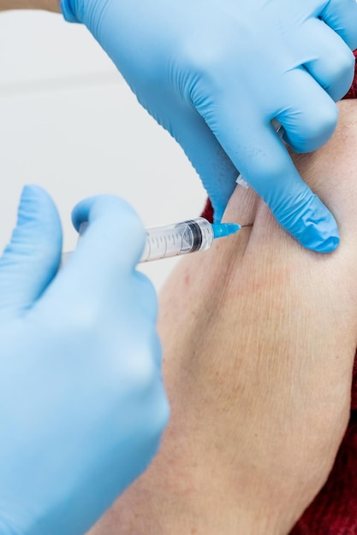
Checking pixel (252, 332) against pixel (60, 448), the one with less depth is pixel (60, 448).
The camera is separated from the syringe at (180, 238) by 44 centimetres.
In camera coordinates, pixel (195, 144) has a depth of 48 centimetres.
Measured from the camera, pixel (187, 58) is 45 centimetres away.
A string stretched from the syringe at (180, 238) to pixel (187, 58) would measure 9 centimetres.
